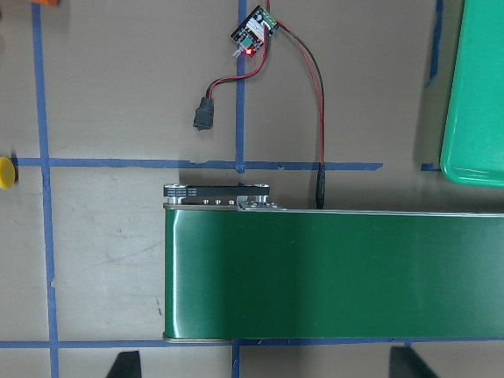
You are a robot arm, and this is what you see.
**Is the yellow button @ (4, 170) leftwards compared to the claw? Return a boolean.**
True

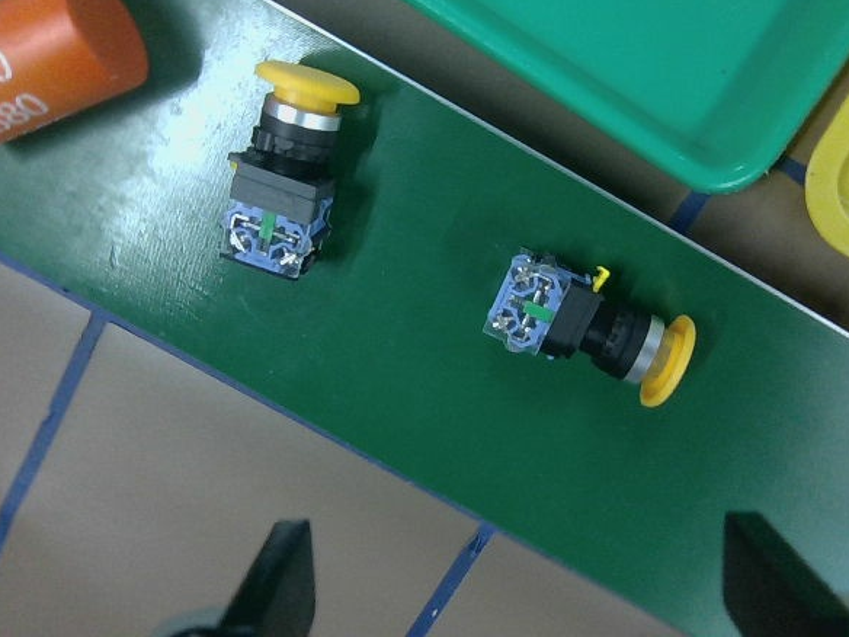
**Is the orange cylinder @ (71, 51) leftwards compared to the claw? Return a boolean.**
True

